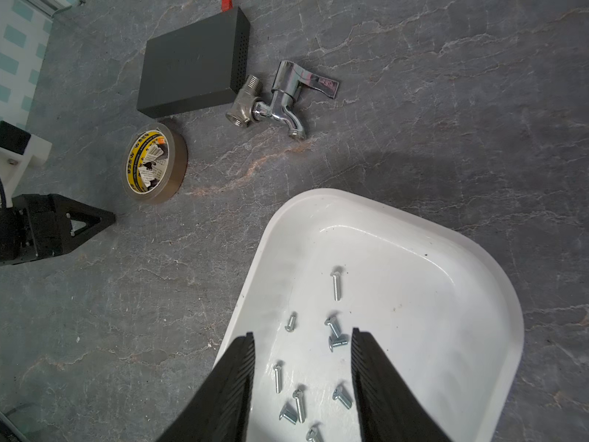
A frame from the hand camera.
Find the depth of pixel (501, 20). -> Pixel (501, 20) sits about 20.1 centimetres away.
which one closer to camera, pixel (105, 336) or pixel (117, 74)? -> Pixel (105, 336) is in front.
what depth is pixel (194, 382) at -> Roughly 27.9 centimetres.
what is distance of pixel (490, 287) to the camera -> The camera is 13.6 centimetres from pixel (490, 287).
